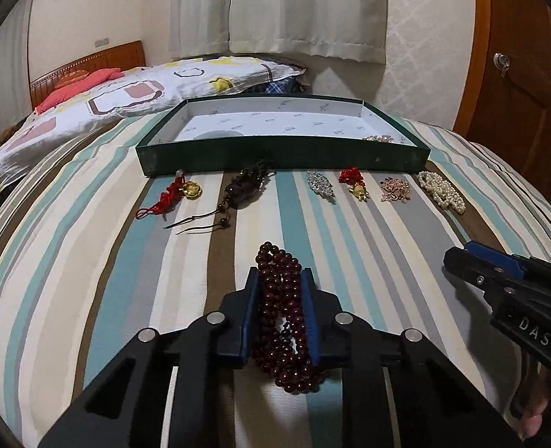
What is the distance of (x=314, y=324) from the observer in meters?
0.077

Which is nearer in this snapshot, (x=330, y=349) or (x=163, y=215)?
(x=330, y=349)

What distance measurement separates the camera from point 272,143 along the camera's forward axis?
204 mm

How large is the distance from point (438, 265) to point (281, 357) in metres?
0.133

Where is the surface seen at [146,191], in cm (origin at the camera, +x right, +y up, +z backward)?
(-12.5, 3.1, -19.6)

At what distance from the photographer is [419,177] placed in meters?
0.223

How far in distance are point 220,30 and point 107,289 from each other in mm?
1458

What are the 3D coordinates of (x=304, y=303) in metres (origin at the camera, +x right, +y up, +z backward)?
(0.013, -0.035, -0.096)

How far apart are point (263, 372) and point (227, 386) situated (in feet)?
0.062

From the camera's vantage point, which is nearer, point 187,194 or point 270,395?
point 270,395

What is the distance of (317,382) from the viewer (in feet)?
0.282

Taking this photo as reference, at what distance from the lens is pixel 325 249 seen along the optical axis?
15.1 cm

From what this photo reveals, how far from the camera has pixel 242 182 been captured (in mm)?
186

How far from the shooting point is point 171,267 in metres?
0.135

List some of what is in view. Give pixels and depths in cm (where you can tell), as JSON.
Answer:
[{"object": "red tassel charm", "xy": [173, 195], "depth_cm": 18.0}, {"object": "pearl bracelet", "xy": [442, 191]}, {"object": "dark red bead necklace", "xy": [283, 324]}, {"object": "silver brooch", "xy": [320, 184], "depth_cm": 19.8}, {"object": "gold brooch", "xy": [379, 138]}, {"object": "rose-gold chain", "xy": [395, 189]}]

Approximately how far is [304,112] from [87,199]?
0.367 metres

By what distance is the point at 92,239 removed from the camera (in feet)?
0.479

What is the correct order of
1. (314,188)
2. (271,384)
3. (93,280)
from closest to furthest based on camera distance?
(271,384) → (93,280) → (314,188)
